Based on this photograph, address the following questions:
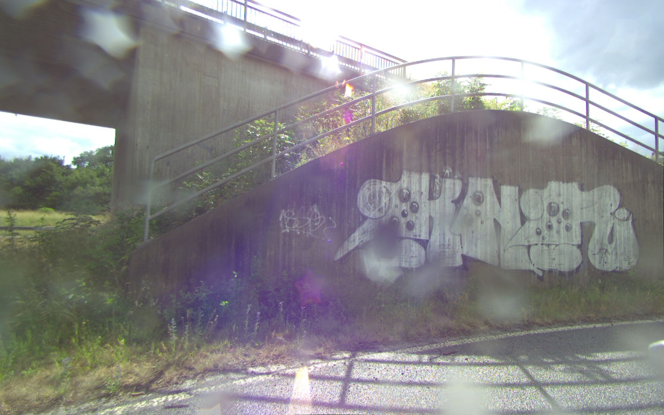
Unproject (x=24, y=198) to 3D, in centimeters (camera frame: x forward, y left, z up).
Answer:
(5164, 4711, 170)

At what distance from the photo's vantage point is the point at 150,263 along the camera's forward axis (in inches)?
191

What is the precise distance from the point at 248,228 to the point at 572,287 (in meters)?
6.57

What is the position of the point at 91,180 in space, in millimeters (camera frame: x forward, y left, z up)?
(54185, 38755, 4483)

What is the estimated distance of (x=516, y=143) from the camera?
296 inches

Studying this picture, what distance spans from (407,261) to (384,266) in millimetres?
505

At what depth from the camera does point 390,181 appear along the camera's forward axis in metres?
6.55

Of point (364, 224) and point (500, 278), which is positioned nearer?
point (364, 224)

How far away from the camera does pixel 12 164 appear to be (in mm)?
58593

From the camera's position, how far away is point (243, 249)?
5.44 meters

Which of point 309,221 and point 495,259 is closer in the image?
point 309,221

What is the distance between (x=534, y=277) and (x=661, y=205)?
12.3 feet

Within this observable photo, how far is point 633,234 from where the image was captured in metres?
7.90

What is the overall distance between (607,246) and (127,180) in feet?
38.1

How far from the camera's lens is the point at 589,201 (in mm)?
7818

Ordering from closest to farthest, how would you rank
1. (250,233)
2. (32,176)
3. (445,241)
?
(250,233) < (445,241) < (32,176)

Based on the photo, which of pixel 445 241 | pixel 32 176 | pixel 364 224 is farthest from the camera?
pixel 32 176

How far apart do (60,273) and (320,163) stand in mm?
4439

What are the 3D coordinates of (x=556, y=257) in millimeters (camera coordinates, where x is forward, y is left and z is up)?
(7559, -4939, -1008)

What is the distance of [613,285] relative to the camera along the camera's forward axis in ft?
24.0

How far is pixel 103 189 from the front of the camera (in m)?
51.5

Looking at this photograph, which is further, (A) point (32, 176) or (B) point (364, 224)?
(A) point (32, 176)

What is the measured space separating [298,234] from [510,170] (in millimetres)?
4871
